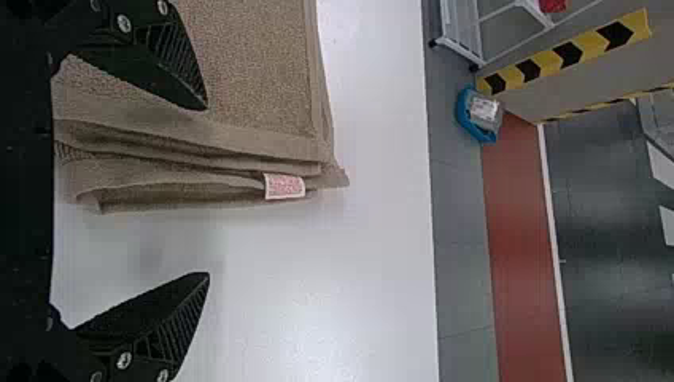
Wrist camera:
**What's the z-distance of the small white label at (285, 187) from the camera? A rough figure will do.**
roughly 23 cm

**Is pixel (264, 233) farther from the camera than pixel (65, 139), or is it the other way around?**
pixel (264, 233)

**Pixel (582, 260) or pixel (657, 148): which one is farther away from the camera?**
pixel (657, 148)

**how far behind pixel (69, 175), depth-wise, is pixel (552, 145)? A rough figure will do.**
roughly 258 cm

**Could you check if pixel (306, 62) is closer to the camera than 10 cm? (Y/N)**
N

